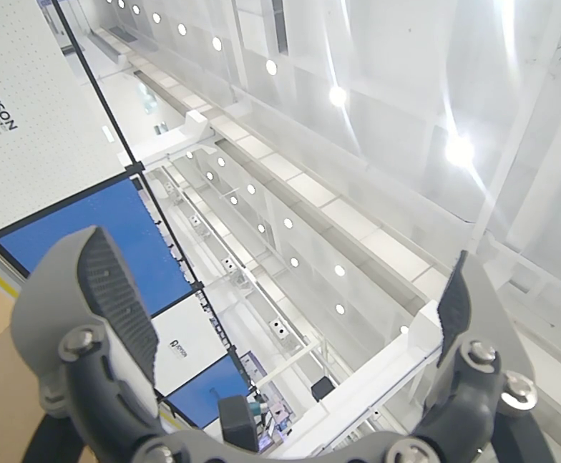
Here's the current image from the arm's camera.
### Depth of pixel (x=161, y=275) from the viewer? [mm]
Roughly 3186 mm from the viewpoint.

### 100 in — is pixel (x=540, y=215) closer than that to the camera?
no

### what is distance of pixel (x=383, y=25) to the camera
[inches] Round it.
It's 190 in away.

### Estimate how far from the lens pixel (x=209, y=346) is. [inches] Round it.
Maybe 162 in.

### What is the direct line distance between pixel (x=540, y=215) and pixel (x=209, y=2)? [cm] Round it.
Roughly 758 cm in a straight line.

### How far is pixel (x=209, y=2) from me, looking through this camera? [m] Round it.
It's 7.43 m away.

